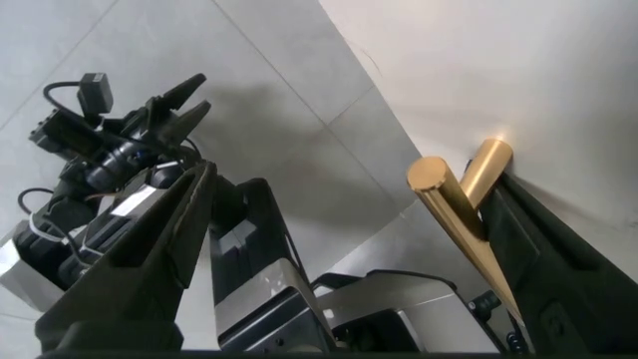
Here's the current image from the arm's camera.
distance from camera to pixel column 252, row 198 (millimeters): 734
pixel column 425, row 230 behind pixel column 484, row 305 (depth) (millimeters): 243
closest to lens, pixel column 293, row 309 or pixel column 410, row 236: pixel column 293, row 309
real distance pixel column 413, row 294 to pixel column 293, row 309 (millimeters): 344
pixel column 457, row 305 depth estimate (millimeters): 669
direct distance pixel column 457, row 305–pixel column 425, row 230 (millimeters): 262
